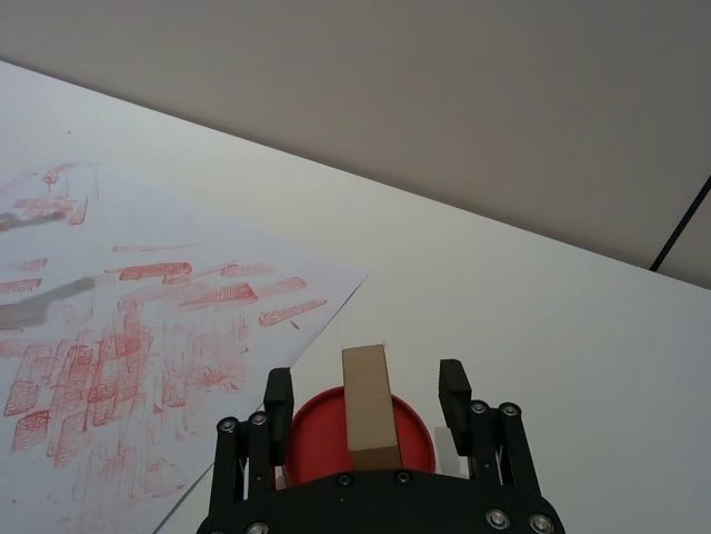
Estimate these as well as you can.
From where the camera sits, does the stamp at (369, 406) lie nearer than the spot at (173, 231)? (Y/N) Y
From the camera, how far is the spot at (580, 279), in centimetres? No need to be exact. The distance between the lens and the spot at (580, 279) is 30 cm.
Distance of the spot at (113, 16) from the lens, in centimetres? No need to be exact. The estimated depth of the spot at (113, 16) from the camera is 43 cm.
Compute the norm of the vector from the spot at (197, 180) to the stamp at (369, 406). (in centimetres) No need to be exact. Straight-line distance, the spot at (197, 180) to the stamp at (369, 406): 28 cm.
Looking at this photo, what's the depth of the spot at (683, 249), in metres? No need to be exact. From the viewpoint of this photo, the spot at (683, 249) is 0.33 m away.
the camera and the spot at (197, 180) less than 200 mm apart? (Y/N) N
